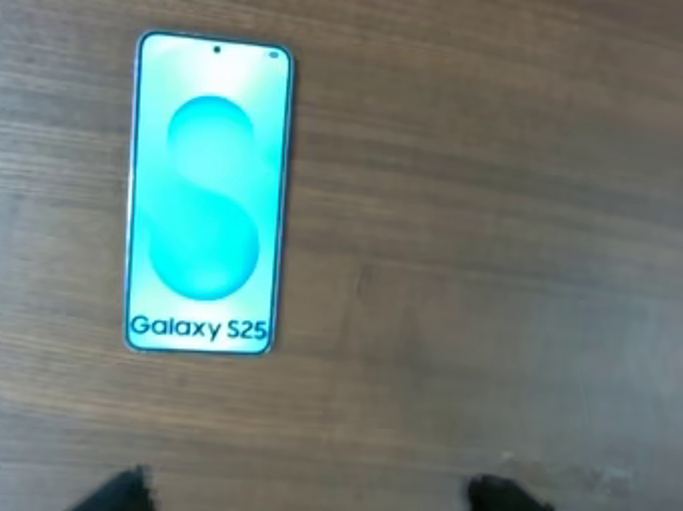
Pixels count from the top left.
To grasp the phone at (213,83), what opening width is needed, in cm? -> 7.0 cm
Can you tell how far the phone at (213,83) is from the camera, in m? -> 0.294 m
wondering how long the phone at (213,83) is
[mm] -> 143 mm
